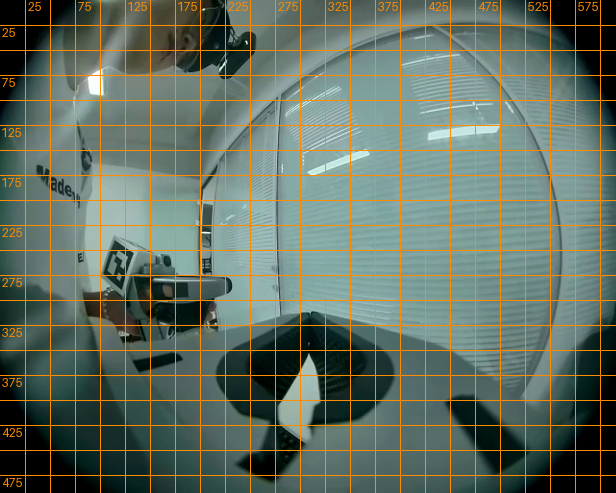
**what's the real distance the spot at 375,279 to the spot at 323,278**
Roughly 19.8 centimeters.

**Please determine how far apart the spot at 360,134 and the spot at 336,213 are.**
Looks like 32.2 centimeters.

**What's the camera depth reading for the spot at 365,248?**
45.9 centimeters or so.

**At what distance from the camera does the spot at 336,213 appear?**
The spot at 336,213 sits about 52.4 centimeters away.

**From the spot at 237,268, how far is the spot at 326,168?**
Estimated: 87.6 centimeters.

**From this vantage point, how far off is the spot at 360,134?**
The spot at 360,134 sits about 45.4 centimeters away.

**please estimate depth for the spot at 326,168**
About 55.0 centimeters from the camera.

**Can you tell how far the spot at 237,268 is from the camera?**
Estimated at 98.2 centimeters.

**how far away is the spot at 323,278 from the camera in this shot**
Its depth is about 55.5 centimeters.

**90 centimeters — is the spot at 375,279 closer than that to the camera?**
Yes.

